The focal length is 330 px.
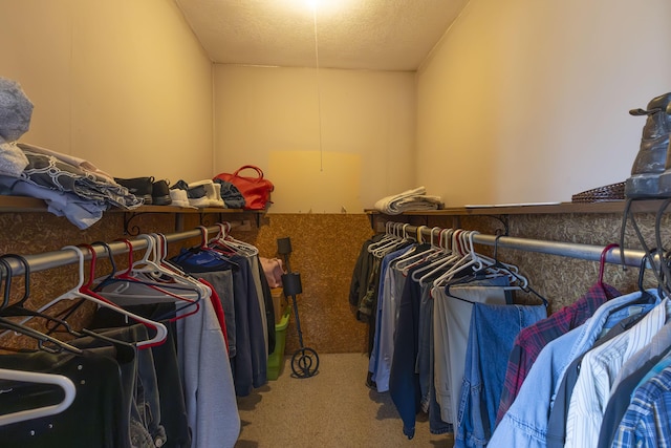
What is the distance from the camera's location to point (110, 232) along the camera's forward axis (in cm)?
132

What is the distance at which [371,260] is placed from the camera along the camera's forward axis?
87.5 inches

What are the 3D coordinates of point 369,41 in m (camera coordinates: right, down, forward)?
(0.25, -1.31, 2.37)

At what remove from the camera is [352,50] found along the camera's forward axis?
8.20 ft

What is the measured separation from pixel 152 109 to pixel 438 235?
1.57m

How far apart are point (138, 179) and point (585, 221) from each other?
1.52m

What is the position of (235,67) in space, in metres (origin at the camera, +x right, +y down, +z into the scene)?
(-0.83, -1.29, 2.73)

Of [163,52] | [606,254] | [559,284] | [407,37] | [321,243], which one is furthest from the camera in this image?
[321,243]

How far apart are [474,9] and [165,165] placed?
6.36ft

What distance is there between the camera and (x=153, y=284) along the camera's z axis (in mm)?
1058

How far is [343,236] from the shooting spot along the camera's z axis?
108 inches

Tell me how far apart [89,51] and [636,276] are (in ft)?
6.22

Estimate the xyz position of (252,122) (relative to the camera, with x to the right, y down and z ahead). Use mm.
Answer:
(-696, -849, 2754)

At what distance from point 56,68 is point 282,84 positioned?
191 centimetres

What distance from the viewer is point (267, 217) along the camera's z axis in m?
2.71

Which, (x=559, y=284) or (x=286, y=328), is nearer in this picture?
(x=559, y=284)

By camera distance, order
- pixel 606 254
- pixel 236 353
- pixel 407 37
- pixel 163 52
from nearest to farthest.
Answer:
pixel 606 254, pixel 236 353, pixel 163 52, pixel 407 37

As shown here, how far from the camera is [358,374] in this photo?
2406 millimetres

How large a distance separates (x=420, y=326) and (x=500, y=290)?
1.06 ft

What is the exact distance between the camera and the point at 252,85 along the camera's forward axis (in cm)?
275

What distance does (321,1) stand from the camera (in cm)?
192

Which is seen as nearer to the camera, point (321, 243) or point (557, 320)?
point (557, 320)
